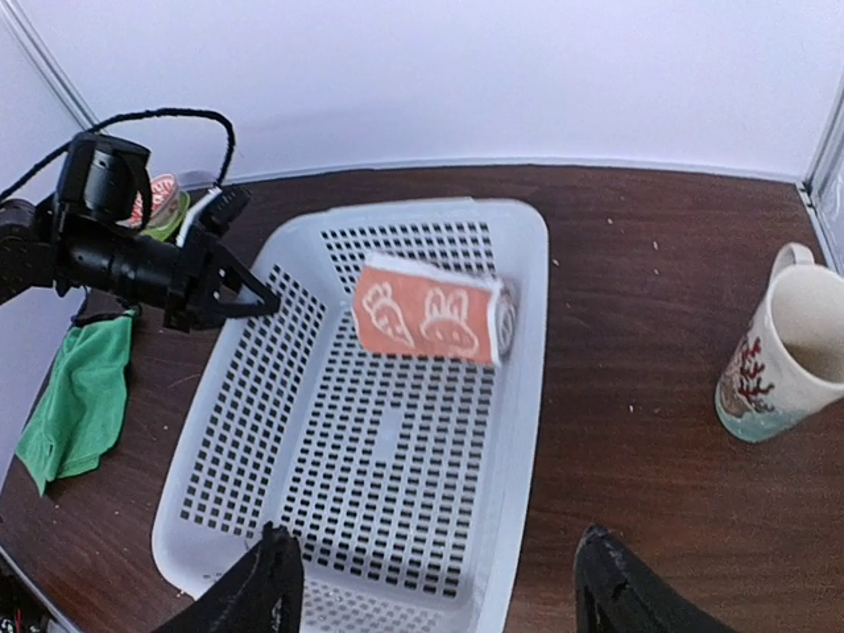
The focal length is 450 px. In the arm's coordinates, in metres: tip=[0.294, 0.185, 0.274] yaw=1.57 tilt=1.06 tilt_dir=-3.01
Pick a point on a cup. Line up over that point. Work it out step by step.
Cup: at (783, 375)
Going straight down, the gripper lands at: (499, 575)
Gap right in the image ≈ 0.191 m
Gap up in the image ≈ 0.084 m
Image right, in the arm's axes = (cos(yaw), sin(yaw)) = (cos(1.57), sin(1.57)) = (0.001, 1.000)
Image up, in the arm's axes = (-sin(yaw), cos(yaw)) = (-1.000, 0.001)
Move = gap right × image right + gap up × image up = 0.191 × (0.001, 1.000) + 0.084 × (-1.000, 0.001) = (-0.084, 0.191) m
Target = tip + move = (0.294, 0.185) + (-0.084, 0.191) = (0.210, 0.376) m
Length of the move = √((-0.084)² + 0.191²) = 0.209 m
Already lined up (within 0.02 m)? 0.209 ≥ 0.02, so no
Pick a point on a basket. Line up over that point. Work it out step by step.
Basket: at (391, 460)
Going straight down, the gripper lands at: (499, 575)
Gap right in the image ≈ -0.099 m
Gap up in the image ≈ 0.108 m
Image right, in the arm's axes = (cos(yaw), sin(yaw)) = (cos(1.57), sin(1.57)) = (0.001, 1.000)
Image up, in the arm's axes = (-sin(yaw), cos(yaw)) = (-1.000, 0.001)
Move = gap right × image right + gap up × image up = -0.099 × (0.001, 1.000) + 0.108 × (-1.000, 0.001) = (-0.108, -0.099) m
Target = tip + move = (0.294, 0.185) + (-0.108, -0.099) = (0.186, 0.086) m
Length of the move = √((-0.108)² + (-0.099)²) = 0.147 m
Already lined up (within 0.02 m)? 0.147 ≥ 0.02, so no
